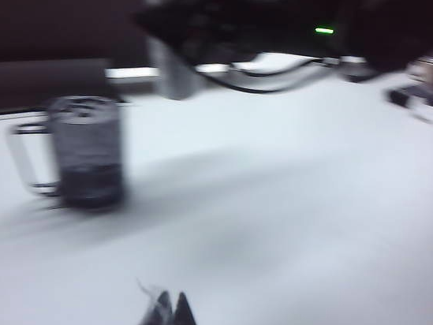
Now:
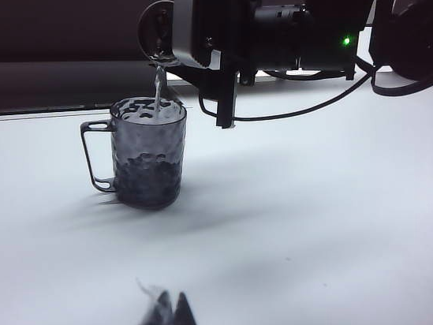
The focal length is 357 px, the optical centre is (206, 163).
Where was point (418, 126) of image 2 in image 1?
[358, 114]
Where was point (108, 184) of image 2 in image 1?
[52, 189]
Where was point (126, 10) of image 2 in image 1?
[66, 8]
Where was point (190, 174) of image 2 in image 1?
[138, 174]
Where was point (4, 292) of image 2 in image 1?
out of view
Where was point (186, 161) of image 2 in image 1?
[133, 160]
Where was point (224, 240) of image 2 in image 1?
[175, 236]
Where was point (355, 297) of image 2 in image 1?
[301, 280]
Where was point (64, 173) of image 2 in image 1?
[4, 180]
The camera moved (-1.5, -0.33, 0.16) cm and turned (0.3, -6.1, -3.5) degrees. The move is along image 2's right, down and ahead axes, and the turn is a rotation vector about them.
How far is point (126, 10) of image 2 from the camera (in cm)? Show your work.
Same point in image 1: (66, 8)
Lens distortion: small
With the camera's turn undone = (66, 8) rotated by (-0.3, 6.1, 3.5) degrees = (118, 9)
Parallax in x = 118 - 126 = -8 px, too small to triangulate
Depth by eye ≈ 63.8 cm
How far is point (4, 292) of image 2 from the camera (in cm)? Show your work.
Same point in image 1: out of view, so can't triangulate
Depth by eye ≈ 27.7 cm
